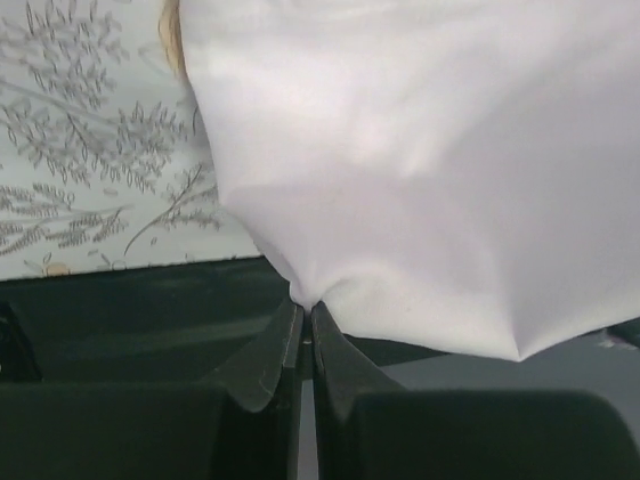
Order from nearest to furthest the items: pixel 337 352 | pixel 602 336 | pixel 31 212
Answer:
pixel 337 352 → pixel 31 212 → pixel 602 336

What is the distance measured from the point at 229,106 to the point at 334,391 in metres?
0.145

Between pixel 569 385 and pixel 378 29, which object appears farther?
pixel 569 385

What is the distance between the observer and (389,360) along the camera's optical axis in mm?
349

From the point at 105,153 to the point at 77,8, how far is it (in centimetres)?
5.7

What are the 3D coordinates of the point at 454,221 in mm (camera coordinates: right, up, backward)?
(64, 9, -214)

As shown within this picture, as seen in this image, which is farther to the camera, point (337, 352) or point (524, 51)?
point (524, 51)

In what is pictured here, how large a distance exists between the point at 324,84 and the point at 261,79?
27 millimetres

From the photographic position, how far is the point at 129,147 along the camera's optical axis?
19.6cm

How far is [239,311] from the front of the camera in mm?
273

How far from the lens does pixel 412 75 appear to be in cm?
19.9

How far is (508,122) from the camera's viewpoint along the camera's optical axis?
0.219m

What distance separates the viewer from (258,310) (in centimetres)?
27.8

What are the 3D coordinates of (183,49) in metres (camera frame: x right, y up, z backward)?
(-0.054, 0.076, -0.178)

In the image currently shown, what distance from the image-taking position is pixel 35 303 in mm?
229

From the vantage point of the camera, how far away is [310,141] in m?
0.201

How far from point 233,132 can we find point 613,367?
488 millimetres

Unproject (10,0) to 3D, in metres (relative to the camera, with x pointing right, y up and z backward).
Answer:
(-0.107, 0.083, -0.154)

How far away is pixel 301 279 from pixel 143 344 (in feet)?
0.564

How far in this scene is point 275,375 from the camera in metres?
0.082

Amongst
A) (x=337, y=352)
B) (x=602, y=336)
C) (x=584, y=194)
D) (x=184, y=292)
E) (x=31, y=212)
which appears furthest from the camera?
(x=602, y=336)
